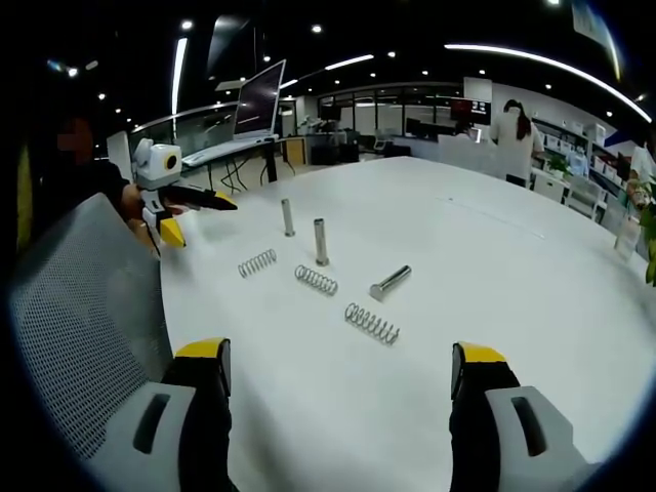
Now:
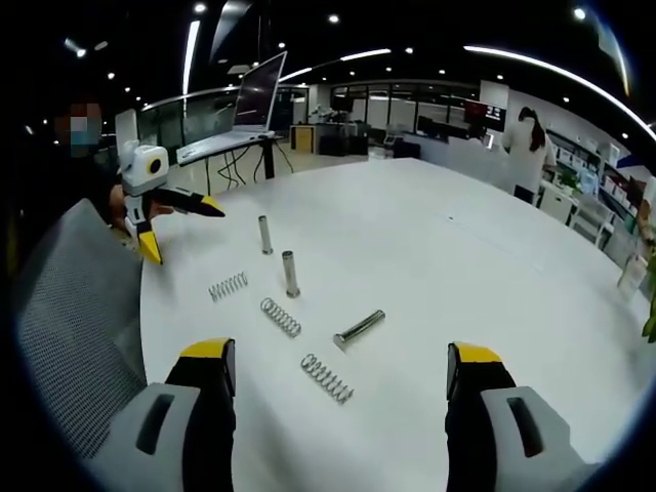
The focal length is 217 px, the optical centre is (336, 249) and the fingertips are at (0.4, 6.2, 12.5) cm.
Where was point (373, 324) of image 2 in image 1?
[403, 276]
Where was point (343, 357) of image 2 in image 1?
[381, 306]
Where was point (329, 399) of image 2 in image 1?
[377, 341]
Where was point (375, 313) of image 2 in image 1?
[403, 267]
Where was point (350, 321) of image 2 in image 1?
[381, 276]
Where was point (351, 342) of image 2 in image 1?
[387, 292]
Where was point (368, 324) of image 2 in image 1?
[400, 275]
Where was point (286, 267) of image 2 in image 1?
[317, 234]
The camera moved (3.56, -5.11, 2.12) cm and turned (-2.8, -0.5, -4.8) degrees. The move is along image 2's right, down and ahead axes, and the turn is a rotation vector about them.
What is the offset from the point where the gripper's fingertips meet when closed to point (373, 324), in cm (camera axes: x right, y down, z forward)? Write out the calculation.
Match in image 1: (403, 276)
Lens distortion: small
Corrected for the turn = (403, 276) rotated by (2.8, 0.5, 4.8) degrees = (403, 271)
Shift in y = 271 − 324 = -53 px
Pixels from centre = 271 − 249 = 22 px
Depth = (focal length × move down − pixels from centre × move ahead) / shift = (217 × (-5.11) − 22 × 2.12) / (-53) = (-1108.87 − 46.64) / (-53) = -1155.51 / (-53) = 21.8 cm
Right of the camera ≈ 3.9 cm
Down from the camera ≈ 7.9 cm
From the fingertips = (right, down, depth) − fingertips = (3.9, 7.9, 21.8) − (0.4, 6.2, 12.5) = (3.5, 1.7, 9.3) cm
Is that point where the fingertips would close? no
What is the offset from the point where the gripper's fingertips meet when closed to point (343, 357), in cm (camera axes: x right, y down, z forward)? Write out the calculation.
Match in image 1: (381, 306)
Lens distortion: too large to triangulate
Estimated depth ≈ 18.5 cm
Right of the camera ≈ 0.7 cm
Down from the camera ≈ 10.0 cm
From the fingertips = (right, down, depth) − fingertips = (0.7, 10.0, 18.5) − (0.4, 6.2, 12.5) = (0.3, 3.8, 6.0) cm
Is that point where the fingertips would close? no
